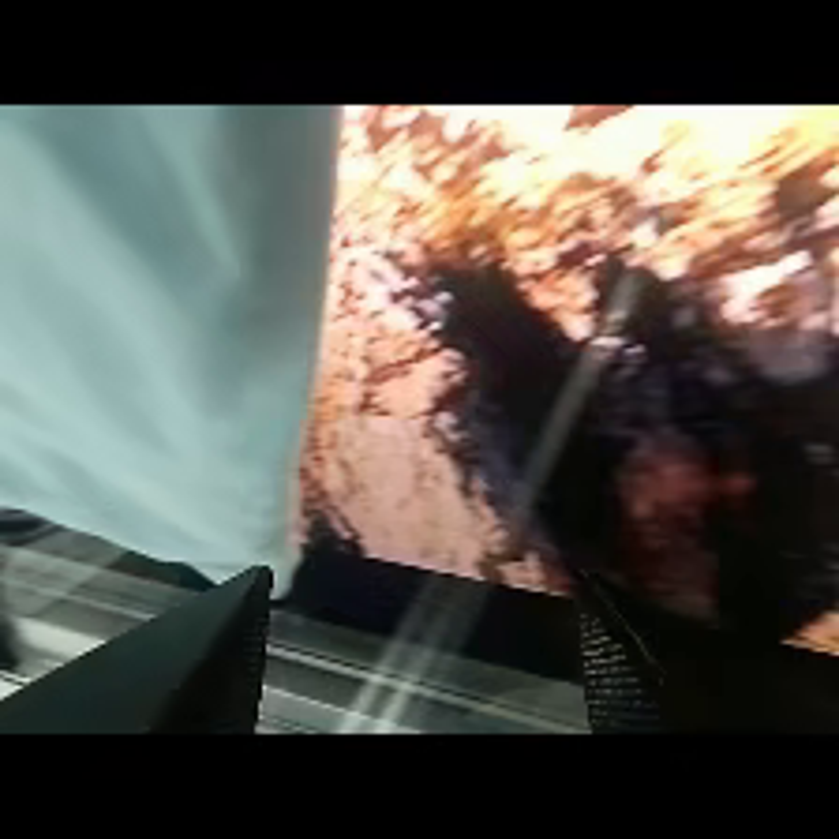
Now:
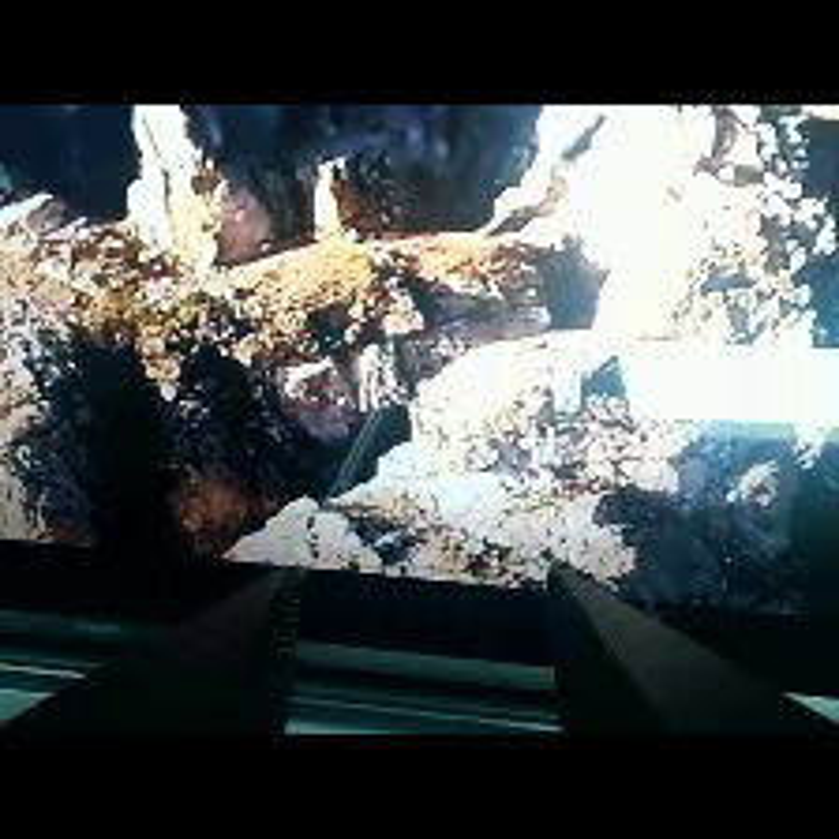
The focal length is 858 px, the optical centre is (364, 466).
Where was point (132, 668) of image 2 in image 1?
on the gripper
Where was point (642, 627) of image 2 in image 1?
on the gripper
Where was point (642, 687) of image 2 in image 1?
on the gripper
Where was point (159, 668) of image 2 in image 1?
on the gripper
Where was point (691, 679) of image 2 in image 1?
on the gripper
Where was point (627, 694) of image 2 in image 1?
on the gripper
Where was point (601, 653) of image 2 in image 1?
on the gripper
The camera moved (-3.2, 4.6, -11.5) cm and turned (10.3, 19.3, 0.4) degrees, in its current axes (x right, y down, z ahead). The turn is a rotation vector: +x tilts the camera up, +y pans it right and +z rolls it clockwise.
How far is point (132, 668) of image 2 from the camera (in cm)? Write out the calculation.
Same point in image 1: it moves with the camera, so can't triangulate
Depth ≈ 12.0 cm
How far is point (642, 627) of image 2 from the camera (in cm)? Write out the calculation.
Same point in image 1: it moves with the camera, so can't triangulate
Depth ≈ 13.5 cm
